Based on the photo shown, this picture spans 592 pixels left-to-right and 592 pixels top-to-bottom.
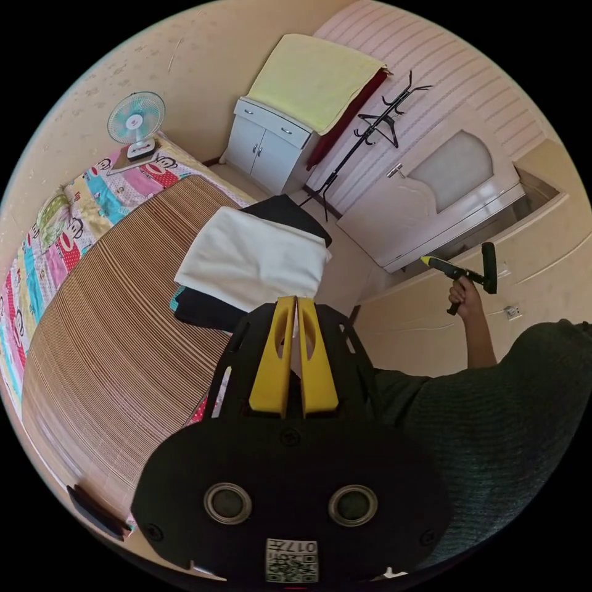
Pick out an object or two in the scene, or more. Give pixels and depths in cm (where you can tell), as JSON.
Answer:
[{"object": "folded white garment", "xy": [253, 259], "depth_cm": 38.4}, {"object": "bed", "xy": [117, 345]}]

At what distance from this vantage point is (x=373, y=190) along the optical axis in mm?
1474

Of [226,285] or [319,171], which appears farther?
[319,171]

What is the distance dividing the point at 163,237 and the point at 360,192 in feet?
6.058

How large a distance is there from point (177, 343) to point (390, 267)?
2.299 meters

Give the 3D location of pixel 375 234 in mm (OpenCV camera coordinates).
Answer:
(884, -792, 1824)

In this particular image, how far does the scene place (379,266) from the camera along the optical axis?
2.091m

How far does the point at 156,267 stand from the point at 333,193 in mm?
1909

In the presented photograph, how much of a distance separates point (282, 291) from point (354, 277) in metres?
1.562

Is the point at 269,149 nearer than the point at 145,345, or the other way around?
the point at 145,345

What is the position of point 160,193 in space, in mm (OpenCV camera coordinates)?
(-625, -486, 531)

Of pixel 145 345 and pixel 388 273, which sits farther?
pixel 388 273

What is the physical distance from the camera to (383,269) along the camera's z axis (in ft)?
6.924

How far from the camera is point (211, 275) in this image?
338mm

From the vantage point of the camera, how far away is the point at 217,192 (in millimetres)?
656

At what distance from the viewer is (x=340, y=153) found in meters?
1.364

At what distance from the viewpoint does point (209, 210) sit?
0.610 m

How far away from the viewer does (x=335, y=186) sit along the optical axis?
166.2cm
